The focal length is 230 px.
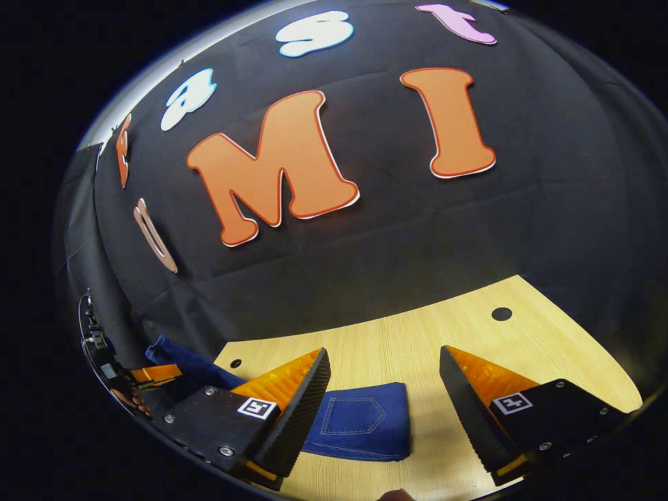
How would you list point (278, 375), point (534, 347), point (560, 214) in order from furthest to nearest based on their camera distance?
point (560, 214)
point (534, 347)
point (278, 375)

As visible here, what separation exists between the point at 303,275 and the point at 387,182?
328 mm

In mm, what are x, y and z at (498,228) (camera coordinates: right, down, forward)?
(410, -68, 448)

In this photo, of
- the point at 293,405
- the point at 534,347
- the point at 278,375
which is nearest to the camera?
the point at 293,405

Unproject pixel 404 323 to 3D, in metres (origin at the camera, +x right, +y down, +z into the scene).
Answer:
(0.194, 0.236, 0.578)

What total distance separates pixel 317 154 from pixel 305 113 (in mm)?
110

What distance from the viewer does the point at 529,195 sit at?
15.14 inches

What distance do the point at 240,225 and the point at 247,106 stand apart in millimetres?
325

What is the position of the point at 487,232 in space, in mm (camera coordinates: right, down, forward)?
(378, -54, 459)

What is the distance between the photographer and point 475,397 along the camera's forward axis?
6.5 cm

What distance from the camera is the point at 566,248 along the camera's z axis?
422 millimetres

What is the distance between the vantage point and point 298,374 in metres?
0.112

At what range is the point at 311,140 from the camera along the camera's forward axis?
40.4 cm

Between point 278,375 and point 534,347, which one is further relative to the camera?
point 534,347

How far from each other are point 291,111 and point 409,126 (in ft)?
0.812

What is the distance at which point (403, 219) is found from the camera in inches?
18.49

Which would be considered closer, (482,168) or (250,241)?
(482,168)

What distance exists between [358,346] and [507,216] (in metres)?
0.564

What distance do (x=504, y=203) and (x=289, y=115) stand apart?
21.36 inches

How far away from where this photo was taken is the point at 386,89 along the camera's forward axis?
1.092ft

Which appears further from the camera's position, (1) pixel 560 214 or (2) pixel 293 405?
(1) pixel 560 214

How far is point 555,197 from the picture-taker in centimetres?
36.2

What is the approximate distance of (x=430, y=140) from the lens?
0.375 metres
